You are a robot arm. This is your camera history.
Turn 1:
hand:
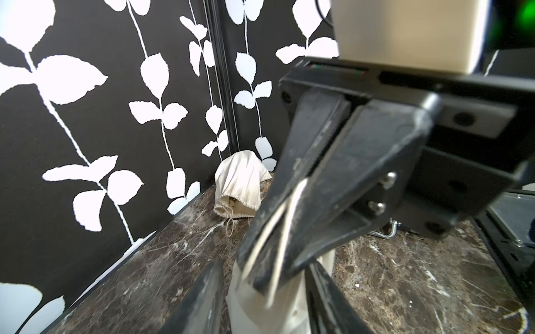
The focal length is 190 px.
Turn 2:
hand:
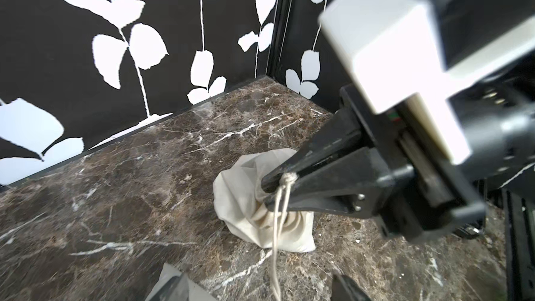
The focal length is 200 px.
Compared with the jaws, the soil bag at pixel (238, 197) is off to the left.
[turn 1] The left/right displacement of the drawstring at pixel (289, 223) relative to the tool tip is 0.4 inches right.
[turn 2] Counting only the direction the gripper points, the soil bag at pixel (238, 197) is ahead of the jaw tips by 4.9 inches.
